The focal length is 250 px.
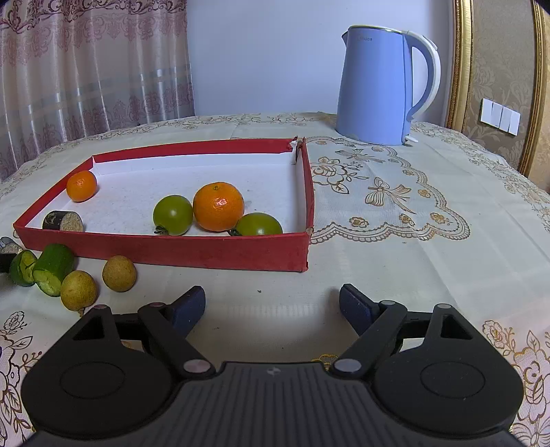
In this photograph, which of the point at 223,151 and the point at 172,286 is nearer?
the point at 172,286

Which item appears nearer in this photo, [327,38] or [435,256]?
[435,256]

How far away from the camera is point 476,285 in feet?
0.508

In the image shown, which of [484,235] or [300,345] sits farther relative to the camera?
[484,235]

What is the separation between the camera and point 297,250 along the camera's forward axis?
0.165m

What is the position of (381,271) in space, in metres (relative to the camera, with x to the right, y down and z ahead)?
(0.080, 0.031, 0.176)

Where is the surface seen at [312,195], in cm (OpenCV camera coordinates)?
(3.0, -2.5, 19.5)

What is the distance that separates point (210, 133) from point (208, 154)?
18.0 cm

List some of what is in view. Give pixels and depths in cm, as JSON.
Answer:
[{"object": "tablecloth", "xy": [395, 261], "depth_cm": 18.4}, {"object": "red tray", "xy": [165, 249], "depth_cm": 16.7}]

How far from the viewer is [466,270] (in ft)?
0.558

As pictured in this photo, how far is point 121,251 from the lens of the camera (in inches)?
6.74

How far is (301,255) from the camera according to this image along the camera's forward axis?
6.59 inches

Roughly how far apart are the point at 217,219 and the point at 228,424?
171 millimetres

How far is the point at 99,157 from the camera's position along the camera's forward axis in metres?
0.315

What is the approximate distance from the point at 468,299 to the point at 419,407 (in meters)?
0.158

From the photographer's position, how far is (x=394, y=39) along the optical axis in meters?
0.317

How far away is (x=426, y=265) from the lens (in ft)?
0.584

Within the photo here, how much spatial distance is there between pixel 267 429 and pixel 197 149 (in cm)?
32.3
